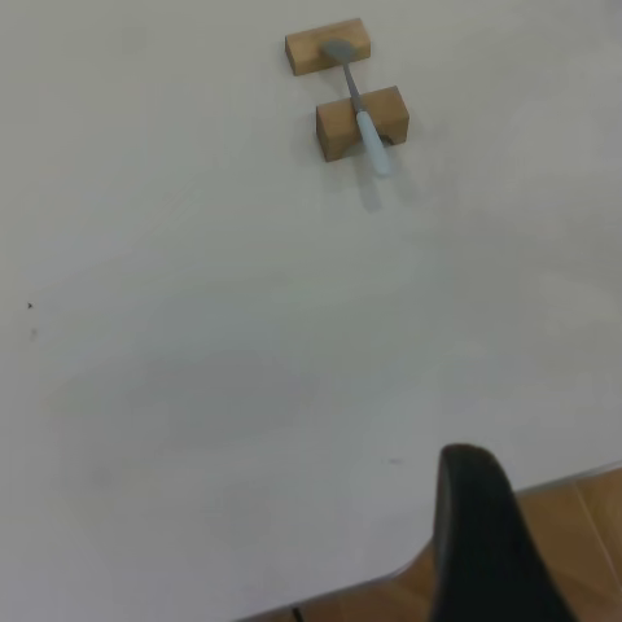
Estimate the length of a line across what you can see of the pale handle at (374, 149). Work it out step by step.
Actual size ≈ 4.8 cm
Endpoints: (360, 111), (385, 175)
Apparent size = √((385 - 360)² + (175 - 111)²) = 69 px
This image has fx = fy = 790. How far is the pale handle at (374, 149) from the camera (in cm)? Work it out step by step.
Distance from the camera = focal length · actual size / apparent size = 790 · 4.8 / 69 = 55.0 cm
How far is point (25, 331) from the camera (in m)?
0.527
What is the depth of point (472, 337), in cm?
51.2
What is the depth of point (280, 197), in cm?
56.7
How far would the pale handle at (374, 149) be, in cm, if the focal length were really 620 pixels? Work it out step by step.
Distance from the camera = focal length · actual size / apparent size = 620 · 4.8 / 69 = 43.1 cm
